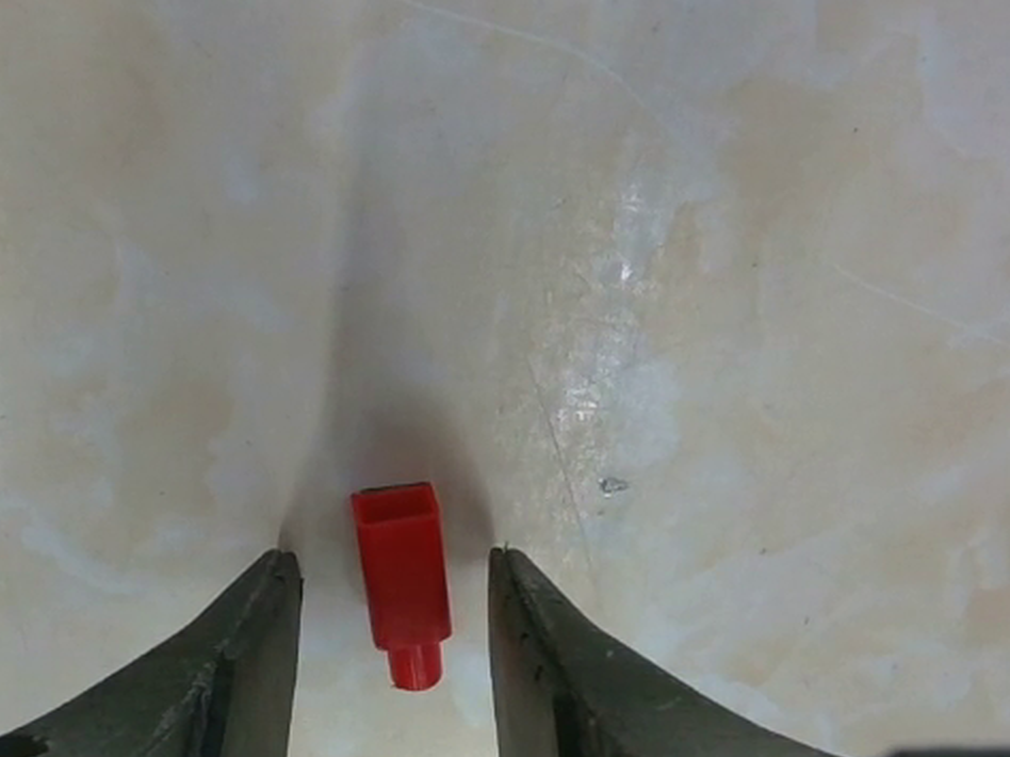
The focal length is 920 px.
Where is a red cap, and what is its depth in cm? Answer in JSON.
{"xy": [397, 510], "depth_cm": 14.4}
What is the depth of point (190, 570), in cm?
15.2
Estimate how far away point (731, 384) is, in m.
0.15
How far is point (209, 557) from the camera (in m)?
0.15
